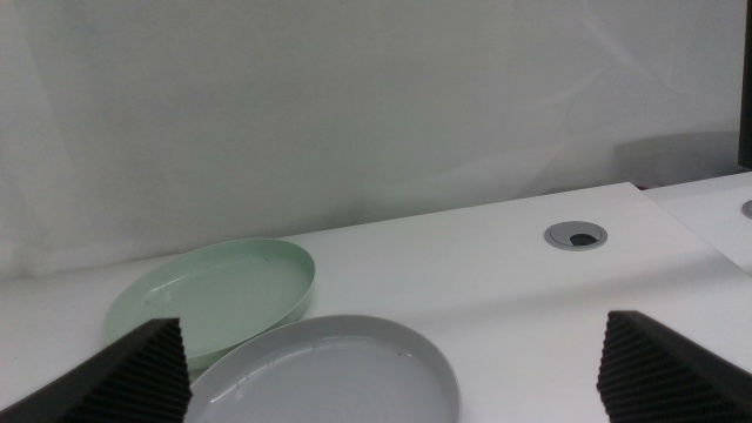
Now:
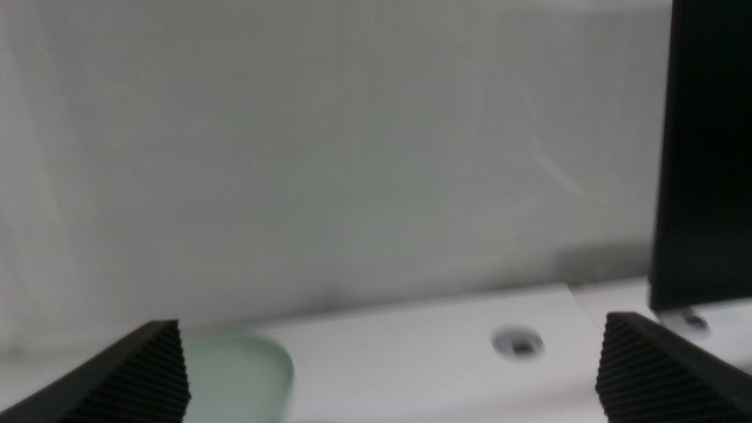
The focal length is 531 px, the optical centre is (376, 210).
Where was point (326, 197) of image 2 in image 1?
[345, 85]
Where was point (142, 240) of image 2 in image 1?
[145, 140]
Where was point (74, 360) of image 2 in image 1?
[81, 279]
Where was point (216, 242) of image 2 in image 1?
[226, 142]
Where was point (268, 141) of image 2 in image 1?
[276, 15]
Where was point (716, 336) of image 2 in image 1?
out of view
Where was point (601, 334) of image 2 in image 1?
[679, 223]
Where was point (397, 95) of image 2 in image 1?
out of view
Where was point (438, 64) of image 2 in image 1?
out of view
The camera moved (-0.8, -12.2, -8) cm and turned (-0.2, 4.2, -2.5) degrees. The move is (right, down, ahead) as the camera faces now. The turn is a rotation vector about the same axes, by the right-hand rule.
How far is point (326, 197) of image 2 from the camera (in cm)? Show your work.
In image 1: (345, 85)
Lens distortion: small
Corrected for the turn = (345, 85) rotated by (0.2, -4.2, 2.5) degrees = (311, 80)
Parallax in y = 80 − 197 = -117 px
Pixels from centre = 80 − 210 = -130 px
Depth = (focal length × move down − pixels from centre × move ahead) / parallax = (531 × (-12.2) − (-130) × (-8)) / (-117) = (-6478.2 − 1040) / (-117) = -7518.2 / (-117) = 64.3 cm
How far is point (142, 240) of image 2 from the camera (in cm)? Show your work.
In image 1: (145, 140)
Lens distortion: small
Corrected for the turn = (145, 140) rotated by (0.2, -4.2, 2.5) degrees = (100, 124)
Parallax in y = 124 − 240 = -116 px
Pixels from centre = 124 − 210 = -86 px
Depth = (focal length × move down − pixels from centre × move ahead) / parallax = (531 × (-12.2) − (-86) × (-8)) / (-116) = (-6478.2 − 688) / (-116) = -7166.2 / (-116) = 61.8 cm
